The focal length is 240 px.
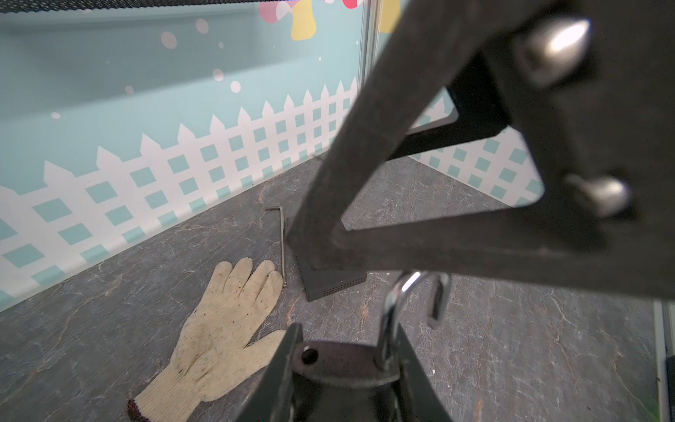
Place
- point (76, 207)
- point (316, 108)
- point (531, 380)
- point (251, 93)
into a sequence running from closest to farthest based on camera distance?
point (531, 380) → point (76, 207) → point (251, 93) → point (316, 108)

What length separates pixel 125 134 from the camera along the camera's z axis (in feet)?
1.277

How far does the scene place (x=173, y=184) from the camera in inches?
18.73

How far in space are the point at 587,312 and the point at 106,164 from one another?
0.807m

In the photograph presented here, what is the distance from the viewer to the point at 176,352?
30.4 cm

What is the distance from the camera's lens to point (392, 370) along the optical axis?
0.230 ft

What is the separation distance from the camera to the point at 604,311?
0.374 metres

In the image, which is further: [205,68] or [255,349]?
[205,68]

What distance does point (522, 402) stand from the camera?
28.8cm

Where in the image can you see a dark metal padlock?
(339,361)

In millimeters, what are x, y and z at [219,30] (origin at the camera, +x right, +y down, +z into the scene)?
(-220, -290, 421)

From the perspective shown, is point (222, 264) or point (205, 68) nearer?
point (222, 264)

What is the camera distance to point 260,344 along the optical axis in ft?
1.040

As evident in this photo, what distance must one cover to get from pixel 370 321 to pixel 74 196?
0.503 metres

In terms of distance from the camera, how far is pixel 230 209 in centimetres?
50.6

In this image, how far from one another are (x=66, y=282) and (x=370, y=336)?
48.3 centimetres

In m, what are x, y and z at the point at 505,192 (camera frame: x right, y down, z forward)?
(0.407, -0.026, 0.586)

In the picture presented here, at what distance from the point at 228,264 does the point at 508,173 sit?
0.638 metres
